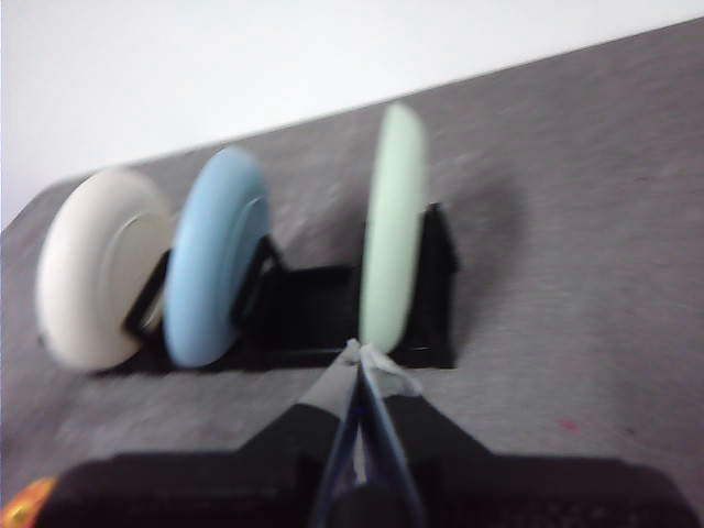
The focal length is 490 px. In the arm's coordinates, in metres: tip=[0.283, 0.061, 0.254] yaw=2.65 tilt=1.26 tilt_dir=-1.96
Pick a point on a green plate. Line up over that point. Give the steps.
Green plate: at (391, 220)
Going straight down, the gripper lands: below the image
Gap right in the image ≈ -0.002 m
Gap up in the image ≈ 0.159 m
Image right, in the arm's axes = (cos(yaw), sin(yaw)) = (cos(2.65), sin(2.65)) = (-0.882, 0.472)
Image up, in the arm's axes = (-sin(yaw), cos(yaw)) = (-0.472, -0.882)
Move = gap right * image right + gap up * image up = -0.002 * (-0.882, 0.472) + 0.159 * (-0.472, -0.882) = (-0.073, -0.141) m
Goal = tip + move = (0.283, 0.061) + (-0.073, -0.141) = (0.210, -0.080) m
Distance to move = sqrt((-0.073)^2 + (-0.141)^2) = 0.159 m
Lined up before the move (within 0.02 m)? 0.159 >= 0.02, so no
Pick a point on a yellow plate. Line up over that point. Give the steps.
Yellow plate: at (100, 270)
Going straight down, the gripper lands: below the image
Gap right in the image ≈ -0.271 m
Gap up in the image ≈ 0.245 m
Image right, in the arm's axes = (cos(yaw), sin(yaw)) = (cos(2.65), sin(2.65)) = (-0.882, 0.472)
Image up, in the arm's axes = (-sin(yaw), cos(yaw)) = (-0.472, -0.882)
Move = gap right * image right + gap up * image up = -0.271 * (-0.882, 0.472) + 0.245 * (-0.472, -0.882) = (0.123, -0.344) m
Goal = tip + move = (0.283, 0.061) + (0.123, -0.344) = (0.406, -0.283) m
Distance to move = sqrt(0.123^2 + (-0.344)^2) = 0.365 m
Lined up before the move (within 0.02 m)? 0.365 >= 0.02, so no
